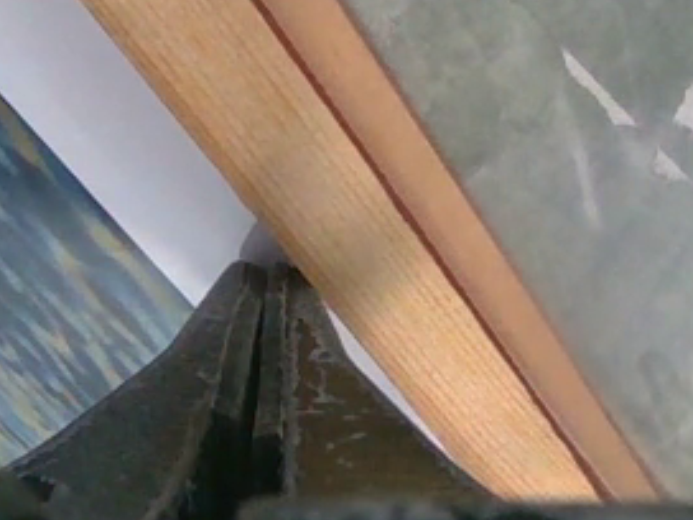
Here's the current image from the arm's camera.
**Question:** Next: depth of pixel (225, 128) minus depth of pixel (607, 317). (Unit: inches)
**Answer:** approx. -2.0 inches

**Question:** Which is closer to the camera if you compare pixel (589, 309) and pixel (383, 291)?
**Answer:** pixel (383, 291)

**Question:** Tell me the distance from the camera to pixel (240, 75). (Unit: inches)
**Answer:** approx. 4.8 inches

